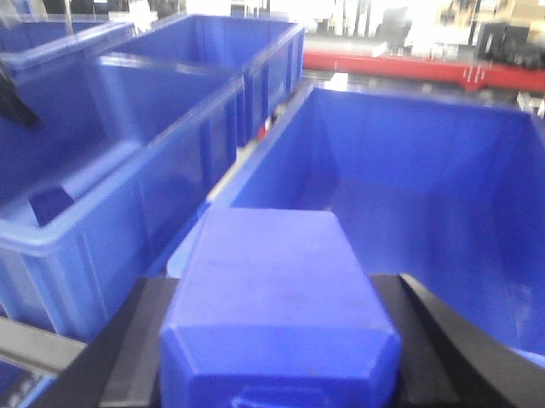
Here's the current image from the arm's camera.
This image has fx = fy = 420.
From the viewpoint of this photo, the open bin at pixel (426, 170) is 70 centimeters away.
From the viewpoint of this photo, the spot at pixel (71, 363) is 8 centimeters away.
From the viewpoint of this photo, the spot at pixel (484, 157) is 66 centimeters away.
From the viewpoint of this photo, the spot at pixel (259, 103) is 84 centimeters away.
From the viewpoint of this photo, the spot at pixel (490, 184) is 68 centimeters away.
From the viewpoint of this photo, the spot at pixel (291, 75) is 104 centimeters away.
